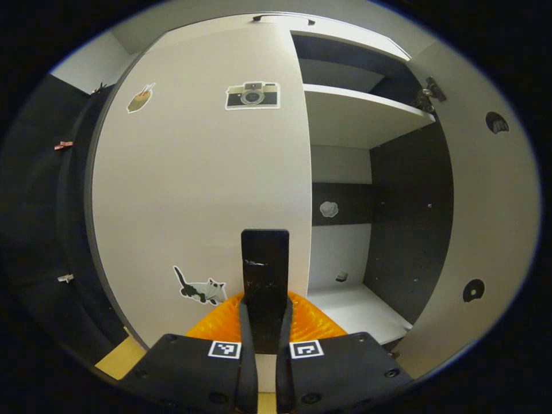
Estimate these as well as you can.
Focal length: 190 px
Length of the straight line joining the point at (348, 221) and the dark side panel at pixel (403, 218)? approx 0.160 m
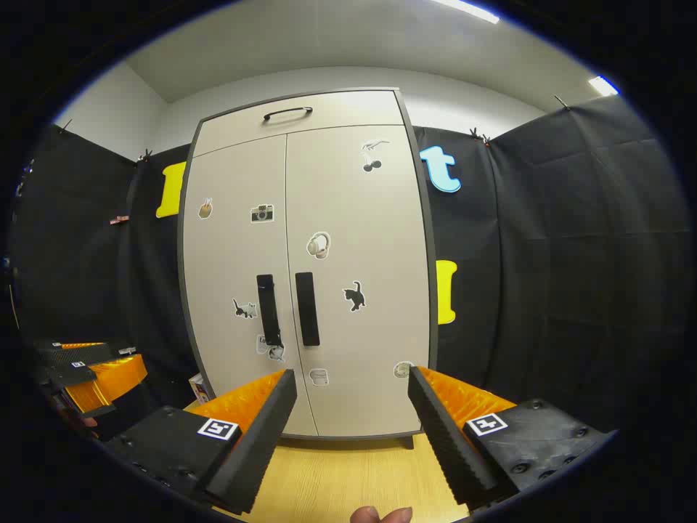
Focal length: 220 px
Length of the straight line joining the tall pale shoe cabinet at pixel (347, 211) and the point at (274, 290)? approx 0.205 m
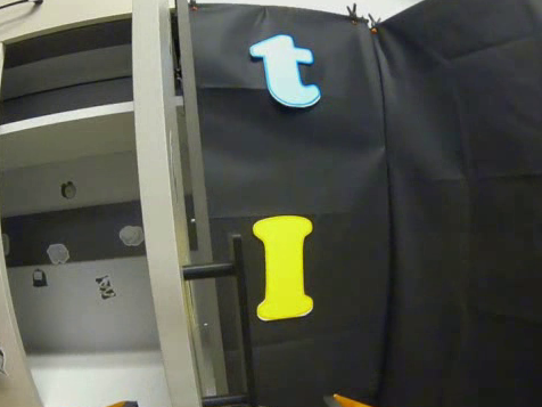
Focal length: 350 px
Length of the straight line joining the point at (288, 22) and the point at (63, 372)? approx 1.081 m
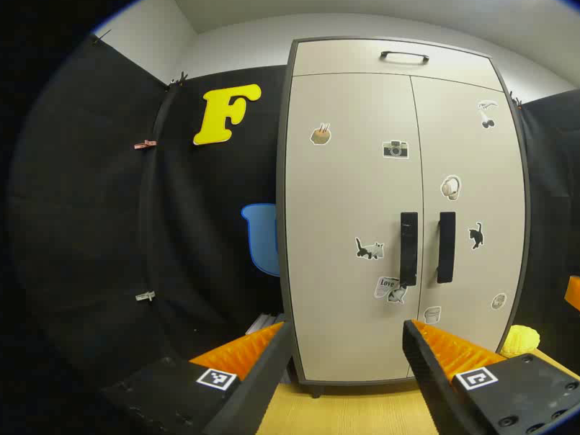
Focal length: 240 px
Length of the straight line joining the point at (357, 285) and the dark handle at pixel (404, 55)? approx 0.584 m
